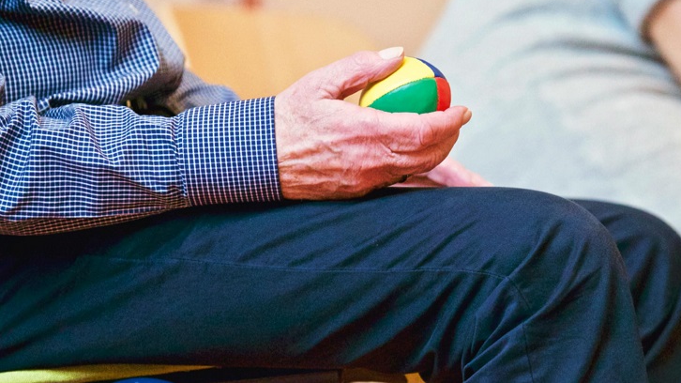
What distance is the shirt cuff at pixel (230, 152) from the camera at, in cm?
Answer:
86.1 centimetres.
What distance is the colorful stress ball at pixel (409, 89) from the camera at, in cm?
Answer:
89.0 centimetres.
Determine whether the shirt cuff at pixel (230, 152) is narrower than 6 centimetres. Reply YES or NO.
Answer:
NO.
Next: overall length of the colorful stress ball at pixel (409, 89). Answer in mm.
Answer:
72 millimetres.
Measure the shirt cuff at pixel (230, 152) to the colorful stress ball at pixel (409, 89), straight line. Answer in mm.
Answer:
155 millimetres.
